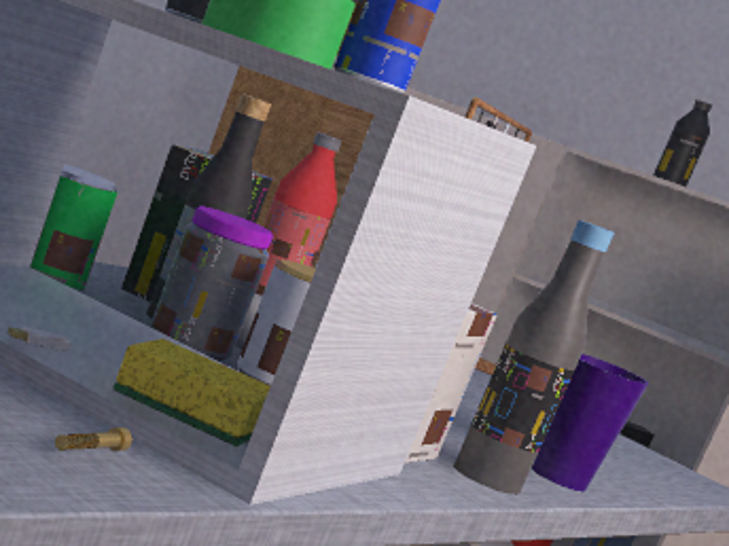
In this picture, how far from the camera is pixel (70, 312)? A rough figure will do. Approx. 1.14 m
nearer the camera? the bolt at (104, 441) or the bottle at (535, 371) The bolt
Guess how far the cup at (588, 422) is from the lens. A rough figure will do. Approx. 1.28 m
